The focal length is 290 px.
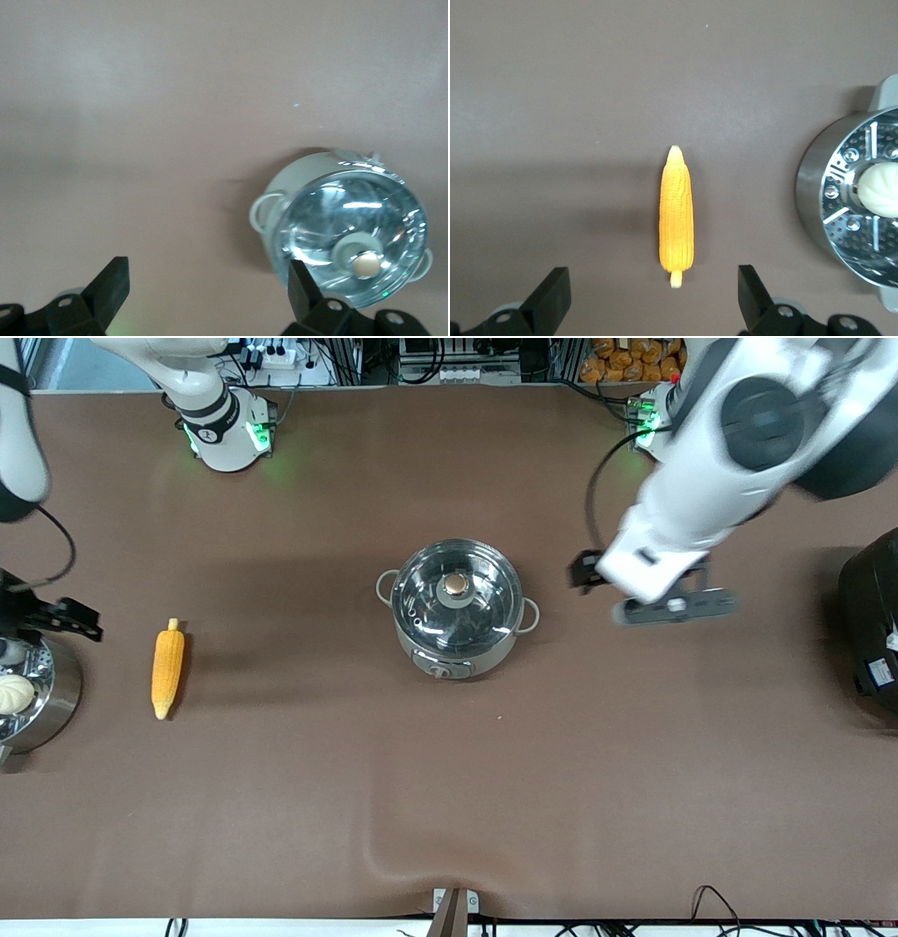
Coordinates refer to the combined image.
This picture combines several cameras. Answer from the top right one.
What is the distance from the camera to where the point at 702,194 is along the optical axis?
41.7 cm

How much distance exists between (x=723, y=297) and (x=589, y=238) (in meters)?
0.221

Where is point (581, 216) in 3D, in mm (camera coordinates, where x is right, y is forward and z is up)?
(-138, 425, -72)

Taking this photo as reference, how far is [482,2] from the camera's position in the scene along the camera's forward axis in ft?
1.317

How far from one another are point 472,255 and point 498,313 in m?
0.417

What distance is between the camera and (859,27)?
1.281 ft

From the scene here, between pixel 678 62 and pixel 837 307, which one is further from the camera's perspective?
pixel 837 307

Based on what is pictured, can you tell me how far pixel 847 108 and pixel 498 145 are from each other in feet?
1.672

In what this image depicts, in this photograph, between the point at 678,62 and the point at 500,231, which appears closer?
the point at 678,62

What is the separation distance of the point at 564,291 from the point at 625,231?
0.284 m

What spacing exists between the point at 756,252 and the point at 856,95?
26.6cm

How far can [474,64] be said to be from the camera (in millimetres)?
409

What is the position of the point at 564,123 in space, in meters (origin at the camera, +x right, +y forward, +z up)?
(-0.160, 0.413, 0.065)

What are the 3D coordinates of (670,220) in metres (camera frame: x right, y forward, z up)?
(-0.005, 0.381, -0.070)

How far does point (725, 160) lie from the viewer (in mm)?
412

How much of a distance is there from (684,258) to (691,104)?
0.705 ft

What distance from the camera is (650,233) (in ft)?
1.392

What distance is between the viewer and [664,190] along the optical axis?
0.385m

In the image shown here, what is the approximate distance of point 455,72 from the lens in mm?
411

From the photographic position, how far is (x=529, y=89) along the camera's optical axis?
410mm

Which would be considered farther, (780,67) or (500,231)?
(500,231)
